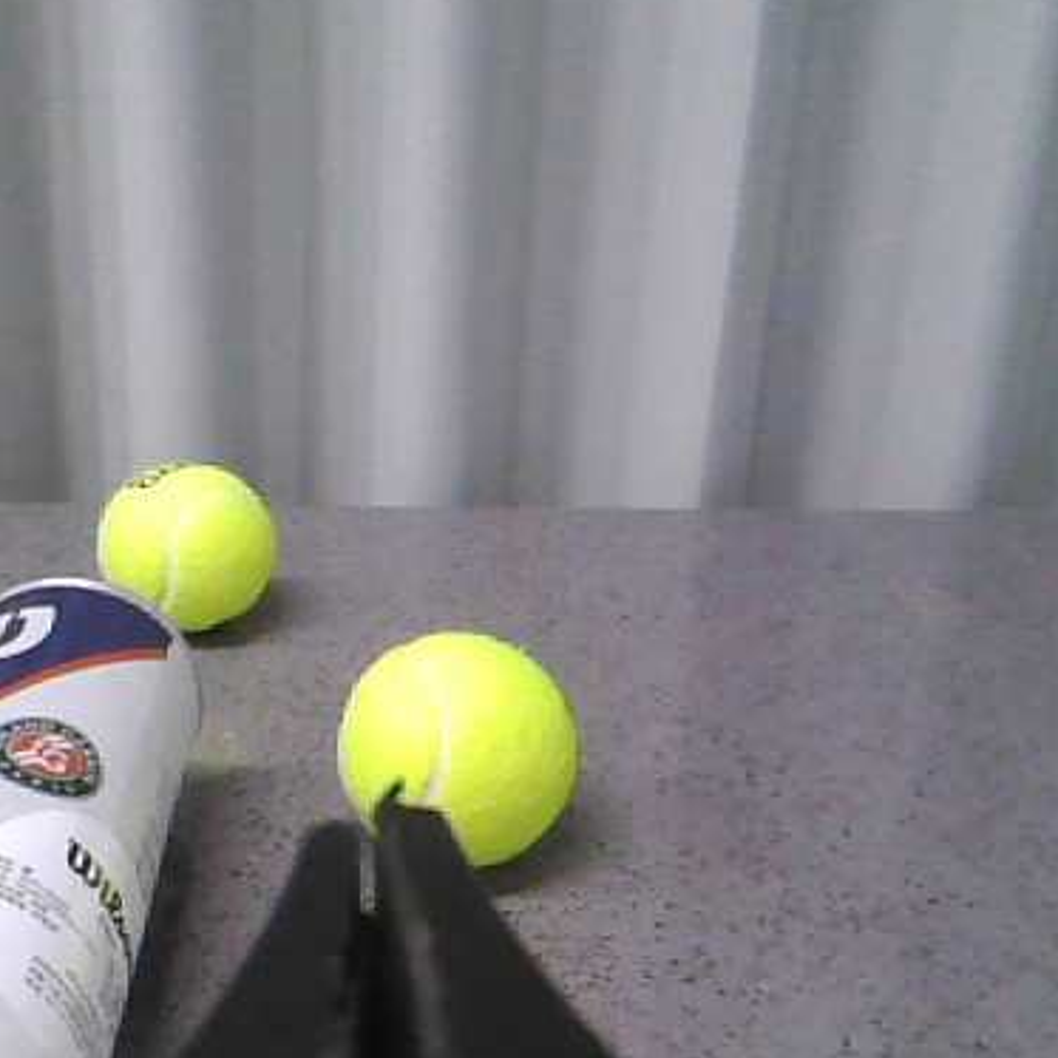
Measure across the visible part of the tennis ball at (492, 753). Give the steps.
True size ≈ 6.6 cm
Edge pixels: (353, 693), (574, 789)
Apparent size = √((574 - 353)² + (789 - 693)²) = 241 px
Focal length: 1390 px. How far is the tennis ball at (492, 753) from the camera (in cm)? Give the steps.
Depth = focal length × true size / apparent size = 1390 × 6.6 / 241 = 38.1 cm
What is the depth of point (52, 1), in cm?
62.7
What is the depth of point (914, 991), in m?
0.354
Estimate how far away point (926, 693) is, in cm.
50.8
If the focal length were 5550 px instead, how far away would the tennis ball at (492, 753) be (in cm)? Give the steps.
Depth = focal length × true size / apparent size = 5550 × 6.6 / 241 = 152.0 cm
